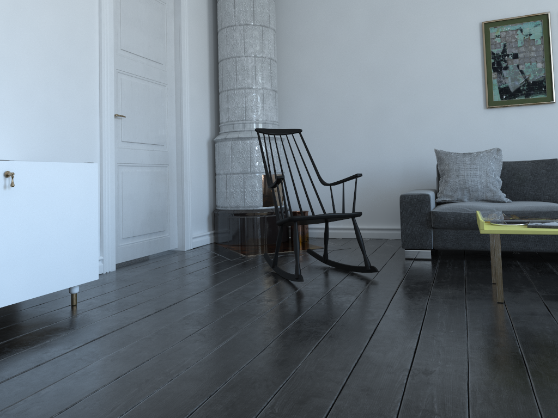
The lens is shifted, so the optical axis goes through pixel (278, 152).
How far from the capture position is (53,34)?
3033mm

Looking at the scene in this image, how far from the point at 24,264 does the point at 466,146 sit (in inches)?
148

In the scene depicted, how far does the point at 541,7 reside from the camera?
4313mm

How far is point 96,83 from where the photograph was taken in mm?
3369

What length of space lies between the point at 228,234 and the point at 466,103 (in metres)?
2.57

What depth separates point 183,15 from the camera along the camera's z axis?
14.6 ft

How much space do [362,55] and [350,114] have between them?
0.62 metres

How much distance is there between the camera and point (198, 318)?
7.12ft

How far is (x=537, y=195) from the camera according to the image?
12.7 feet

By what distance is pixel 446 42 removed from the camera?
181 inches

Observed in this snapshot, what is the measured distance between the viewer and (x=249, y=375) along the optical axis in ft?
4.98

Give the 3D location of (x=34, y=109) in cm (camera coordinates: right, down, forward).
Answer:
(-146, -26, 287)

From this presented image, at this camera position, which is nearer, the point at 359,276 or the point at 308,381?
the point at 308,381

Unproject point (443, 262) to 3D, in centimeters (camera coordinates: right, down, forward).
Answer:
(116, 78, 337)

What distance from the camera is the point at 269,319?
2.12m

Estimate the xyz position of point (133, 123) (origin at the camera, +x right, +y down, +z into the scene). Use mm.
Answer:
(-1158, -227, 3812)

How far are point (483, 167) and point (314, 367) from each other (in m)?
2.79

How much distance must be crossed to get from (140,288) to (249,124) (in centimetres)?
217

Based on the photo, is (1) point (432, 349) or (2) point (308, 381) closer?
(2) point (308, 381)

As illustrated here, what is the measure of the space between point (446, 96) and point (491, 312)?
282 cm

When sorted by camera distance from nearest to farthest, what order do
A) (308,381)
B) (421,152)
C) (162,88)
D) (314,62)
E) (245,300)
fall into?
(308,381), (245,300), (162,88), (421,152), (314,62)

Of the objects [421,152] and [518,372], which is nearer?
[518,372]

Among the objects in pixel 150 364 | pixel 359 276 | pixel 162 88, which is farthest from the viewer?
pixel 162 88
